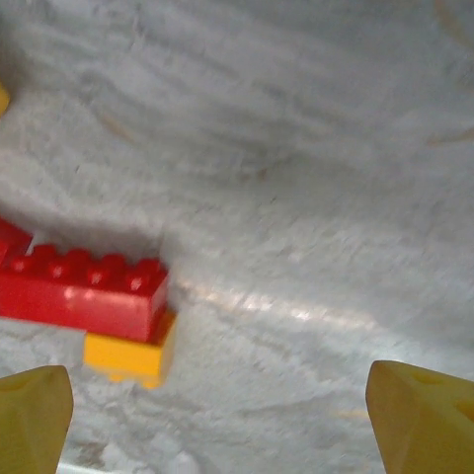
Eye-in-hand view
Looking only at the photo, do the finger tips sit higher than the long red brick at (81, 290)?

no

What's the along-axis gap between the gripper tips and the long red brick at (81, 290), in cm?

5.5cm

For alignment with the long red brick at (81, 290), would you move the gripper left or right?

left

